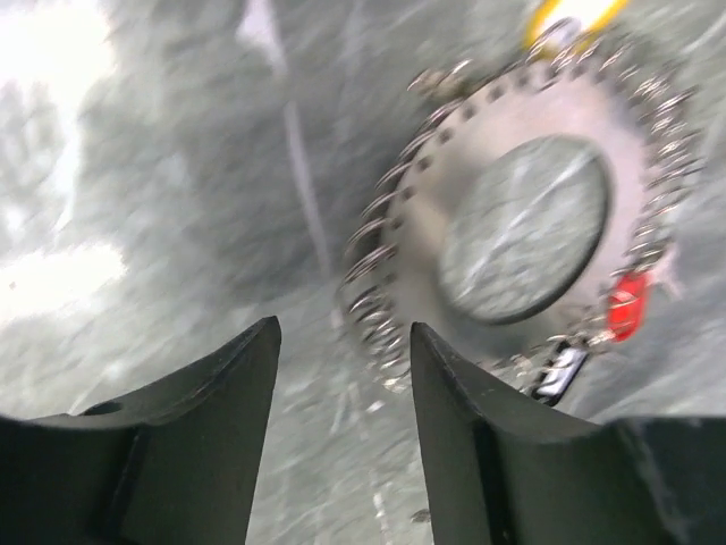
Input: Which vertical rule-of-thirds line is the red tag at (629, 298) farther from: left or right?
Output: left
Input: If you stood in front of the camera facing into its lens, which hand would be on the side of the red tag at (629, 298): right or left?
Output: left
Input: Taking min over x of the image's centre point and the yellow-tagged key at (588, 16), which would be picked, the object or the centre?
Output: the centre
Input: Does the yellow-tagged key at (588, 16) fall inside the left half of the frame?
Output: no
